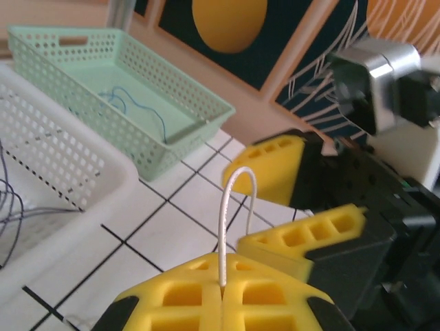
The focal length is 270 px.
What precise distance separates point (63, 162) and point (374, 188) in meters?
0.31

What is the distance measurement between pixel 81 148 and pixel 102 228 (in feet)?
0.34

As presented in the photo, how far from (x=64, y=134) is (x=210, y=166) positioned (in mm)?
282

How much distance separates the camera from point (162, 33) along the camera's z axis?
2.244ft

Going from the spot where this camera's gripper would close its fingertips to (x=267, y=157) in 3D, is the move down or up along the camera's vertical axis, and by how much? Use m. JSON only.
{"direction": "up", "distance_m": 0.041}

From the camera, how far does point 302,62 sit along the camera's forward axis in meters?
0.59

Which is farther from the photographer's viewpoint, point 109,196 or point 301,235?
point 109,196

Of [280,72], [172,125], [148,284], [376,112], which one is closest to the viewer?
[148,284]

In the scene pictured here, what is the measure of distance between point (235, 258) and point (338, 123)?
599mm

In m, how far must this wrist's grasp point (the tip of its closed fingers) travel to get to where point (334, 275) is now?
0.06

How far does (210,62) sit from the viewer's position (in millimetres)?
668

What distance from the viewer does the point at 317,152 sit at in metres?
0.19

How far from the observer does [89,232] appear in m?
0.22

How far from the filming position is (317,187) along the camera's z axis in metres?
0.21

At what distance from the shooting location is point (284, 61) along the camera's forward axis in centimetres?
60.1

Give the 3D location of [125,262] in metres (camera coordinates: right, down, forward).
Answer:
(-0.110, 0.111, 0.317)

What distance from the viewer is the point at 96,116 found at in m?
0.41

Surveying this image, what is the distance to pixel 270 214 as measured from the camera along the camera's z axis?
19.91 inches

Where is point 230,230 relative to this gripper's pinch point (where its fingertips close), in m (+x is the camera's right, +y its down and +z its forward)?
(0.018, 0.066, 0.339)

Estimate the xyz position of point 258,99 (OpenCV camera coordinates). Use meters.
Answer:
(0.097, -0.162, 0.657)

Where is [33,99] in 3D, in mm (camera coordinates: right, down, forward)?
(-205, -74, 297)

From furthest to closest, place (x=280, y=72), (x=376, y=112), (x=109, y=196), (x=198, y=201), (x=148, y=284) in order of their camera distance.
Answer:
(x=280, y=72) → (x=198, y=201) → (x=109, y=196) → (x=376, y=112) → (x=148, y=284)

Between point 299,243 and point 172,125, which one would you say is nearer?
point 299,243

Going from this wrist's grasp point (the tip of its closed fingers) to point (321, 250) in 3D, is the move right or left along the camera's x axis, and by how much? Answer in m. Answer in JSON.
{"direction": "right", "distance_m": 0.044}

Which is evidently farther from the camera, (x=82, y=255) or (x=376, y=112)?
(x=82, y=255)

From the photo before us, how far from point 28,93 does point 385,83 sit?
33.9 cm

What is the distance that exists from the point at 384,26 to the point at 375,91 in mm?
504
